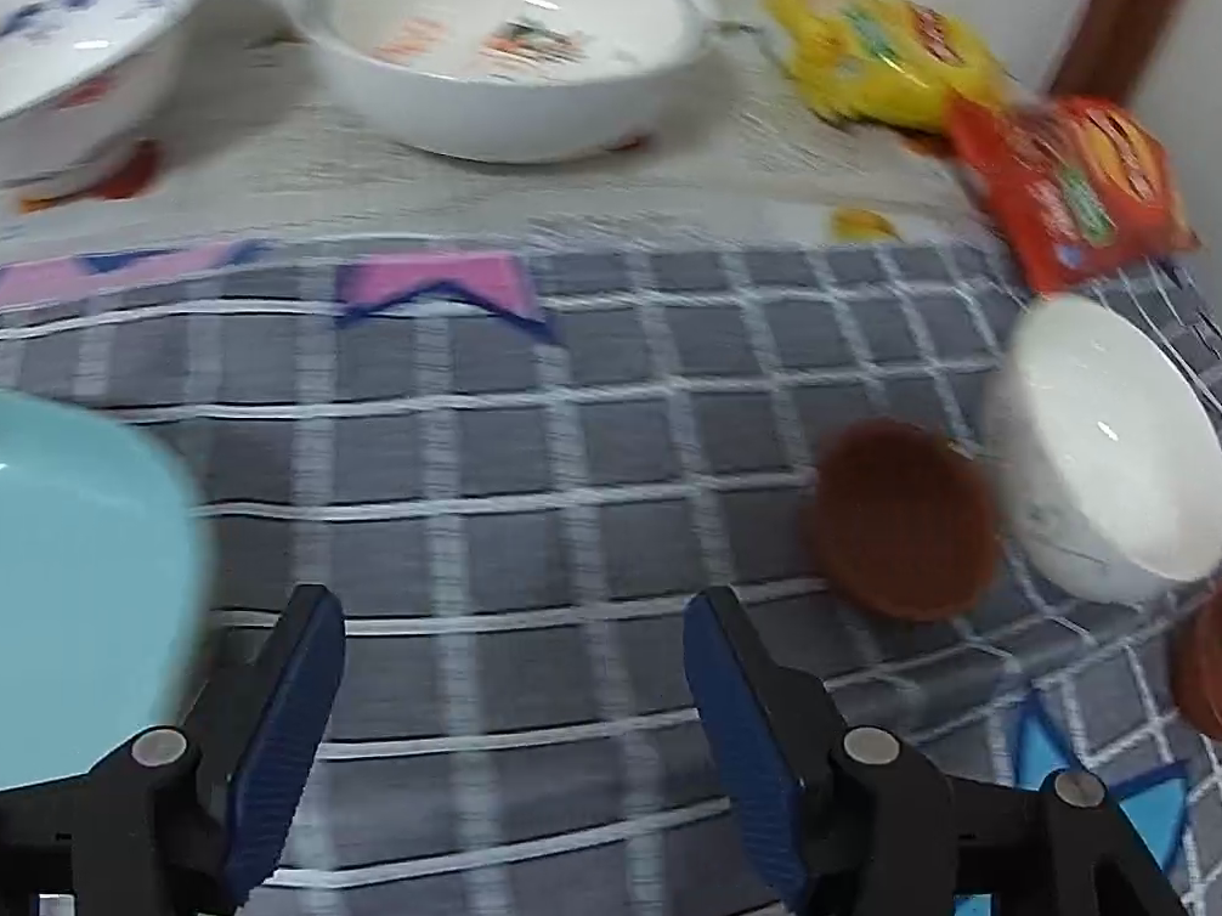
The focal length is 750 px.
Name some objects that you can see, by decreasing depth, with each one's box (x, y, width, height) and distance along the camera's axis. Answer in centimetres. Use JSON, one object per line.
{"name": "red snack bag", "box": [947, 96, 252, 198], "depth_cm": 29.5}
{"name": "small brown bowl", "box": [807, 418, 191, 204], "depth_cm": 22.5}

